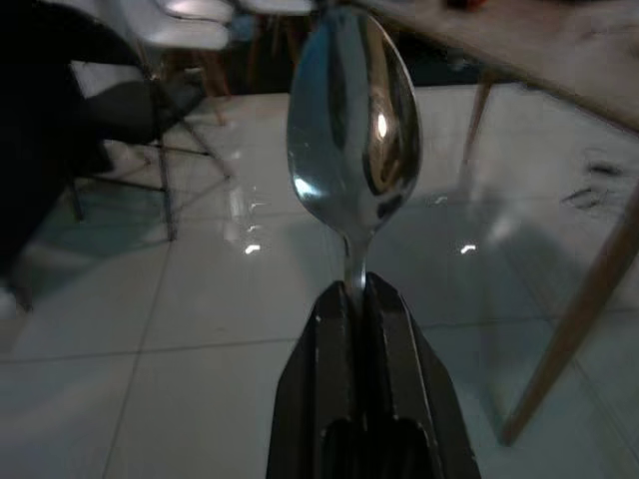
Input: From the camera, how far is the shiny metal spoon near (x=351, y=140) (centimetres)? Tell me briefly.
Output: The range from the camera to the shiny metal spoon near (x=351, y=140) is 11 cm.
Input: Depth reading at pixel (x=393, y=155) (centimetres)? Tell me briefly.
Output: The distance from the camera to pixel (x=393, y=155) is 11 cm.
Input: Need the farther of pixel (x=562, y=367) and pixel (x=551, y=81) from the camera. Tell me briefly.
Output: Of pixel (x=562, y=367) and pixel (x=551, y=81), the one sitting further away is pixel (x=562, y=367).
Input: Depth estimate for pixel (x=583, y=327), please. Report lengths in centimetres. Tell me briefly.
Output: In camera coordinates, pixel (x=583, y=327) has a depth of 68 cm.
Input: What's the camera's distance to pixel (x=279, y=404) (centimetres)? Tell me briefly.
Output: Pixel (x=279, y=404) has a depth from the camera of 7 cm.
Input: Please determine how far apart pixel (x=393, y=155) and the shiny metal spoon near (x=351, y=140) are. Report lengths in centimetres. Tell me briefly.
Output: The straight-line distance between pixel (x=393, y=155) and the shiny metal spoon near (x=351, y=140) is 1 cm.
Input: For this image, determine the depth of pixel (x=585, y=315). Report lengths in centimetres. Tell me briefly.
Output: Looking through the camera, pixel (x=585, y=315) is about 67 cm away.
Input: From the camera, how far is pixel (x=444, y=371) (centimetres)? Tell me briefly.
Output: Pixel (x=444, y=371) appears at a camera distance of 7 cm.
